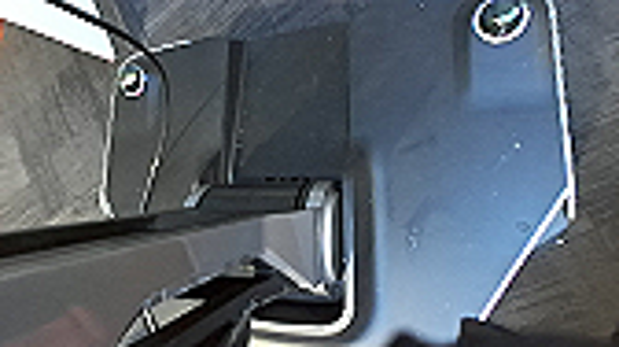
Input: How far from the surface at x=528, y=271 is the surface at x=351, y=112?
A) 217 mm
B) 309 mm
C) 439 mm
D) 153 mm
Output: C) 439 mm
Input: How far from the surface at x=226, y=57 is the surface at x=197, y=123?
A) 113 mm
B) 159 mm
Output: A) 113 mm
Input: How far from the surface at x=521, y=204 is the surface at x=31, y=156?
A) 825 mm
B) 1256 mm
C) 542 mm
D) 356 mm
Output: B) 1256 mm
